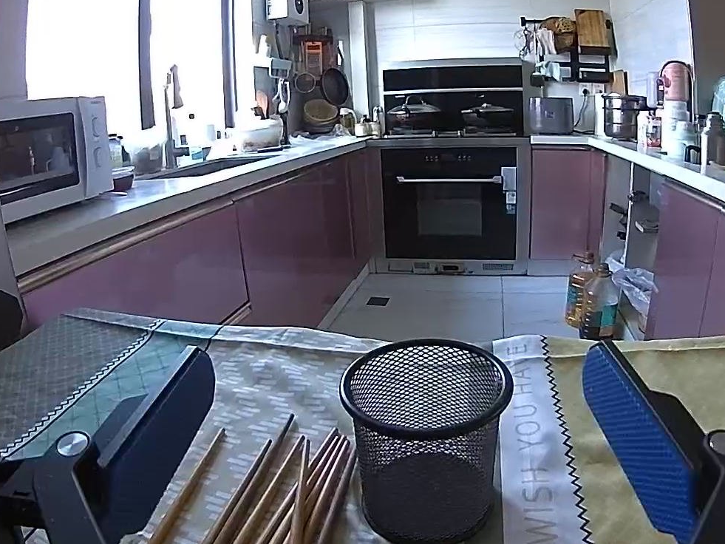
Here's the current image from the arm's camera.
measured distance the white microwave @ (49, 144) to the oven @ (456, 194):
201 cm.
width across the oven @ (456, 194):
80 cm.
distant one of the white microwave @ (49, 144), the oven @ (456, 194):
The oven.
